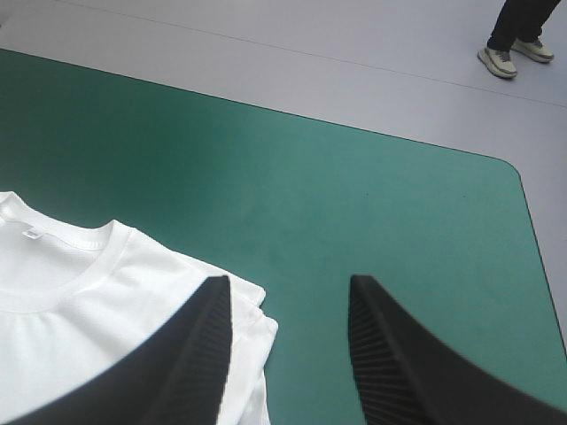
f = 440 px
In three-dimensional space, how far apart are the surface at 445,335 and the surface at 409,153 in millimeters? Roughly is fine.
293mm

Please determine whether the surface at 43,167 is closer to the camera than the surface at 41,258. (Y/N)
N

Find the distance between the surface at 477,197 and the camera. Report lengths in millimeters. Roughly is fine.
625mm

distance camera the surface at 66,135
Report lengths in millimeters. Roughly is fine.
608mm

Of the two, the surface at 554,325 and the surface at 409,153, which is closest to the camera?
the surface at 554,325

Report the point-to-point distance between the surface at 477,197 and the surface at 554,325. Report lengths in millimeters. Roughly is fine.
193mm

